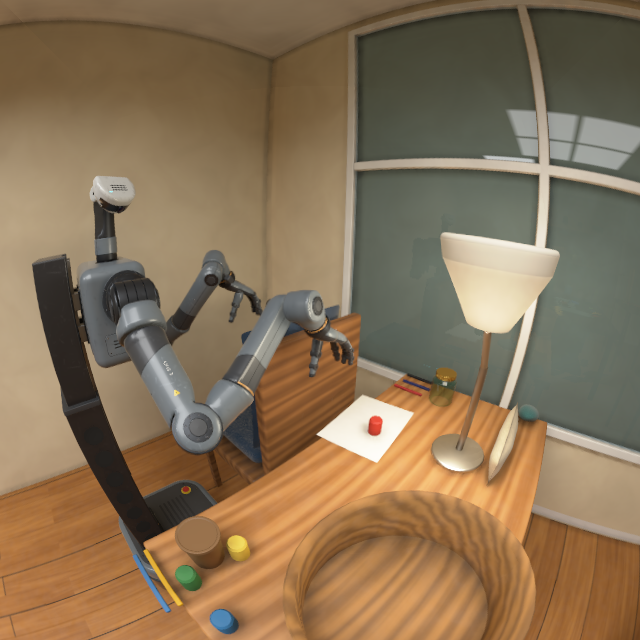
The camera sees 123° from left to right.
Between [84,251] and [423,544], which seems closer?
[423,544]

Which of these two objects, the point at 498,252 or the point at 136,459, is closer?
the point at 498,252

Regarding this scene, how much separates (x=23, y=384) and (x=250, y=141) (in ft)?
6.855

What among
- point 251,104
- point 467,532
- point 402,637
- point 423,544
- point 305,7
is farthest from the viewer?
point 251,104

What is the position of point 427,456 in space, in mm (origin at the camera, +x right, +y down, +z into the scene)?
(327, 415, 802)

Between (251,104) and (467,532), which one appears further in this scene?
(251,104)

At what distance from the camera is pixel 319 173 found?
164.7cm

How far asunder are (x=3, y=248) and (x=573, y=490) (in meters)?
3.117

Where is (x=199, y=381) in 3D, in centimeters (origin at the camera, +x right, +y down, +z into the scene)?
(-84.9, 43.3, 195.4)

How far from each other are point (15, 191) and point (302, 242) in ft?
5.730

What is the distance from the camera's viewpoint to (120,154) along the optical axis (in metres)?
1.188

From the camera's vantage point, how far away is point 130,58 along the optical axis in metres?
0.975

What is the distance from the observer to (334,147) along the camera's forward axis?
152.7 centimetres

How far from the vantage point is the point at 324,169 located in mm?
1615

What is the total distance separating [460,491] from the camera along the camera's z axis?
2.151 ft

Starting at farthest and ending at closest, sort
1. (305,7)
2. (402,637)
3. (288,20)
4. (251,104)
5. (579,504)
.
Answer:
(251,104) > (288,20) > (305,7) > (579,504) > (402,637)

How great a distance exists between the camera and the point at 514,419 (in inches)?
31.73

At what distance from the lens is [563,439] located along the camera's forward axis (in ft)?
3.173

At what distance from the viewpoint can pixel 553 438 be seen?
1040mm

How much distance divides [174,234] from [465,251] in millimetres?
1630

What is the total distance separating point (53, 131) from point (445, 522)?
2149 millimetres

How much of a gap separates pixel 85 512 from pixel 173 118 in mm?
2308

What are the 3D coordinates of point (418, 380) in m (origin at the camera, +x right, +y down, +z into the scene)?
(0.434, 0.266, 1.247)
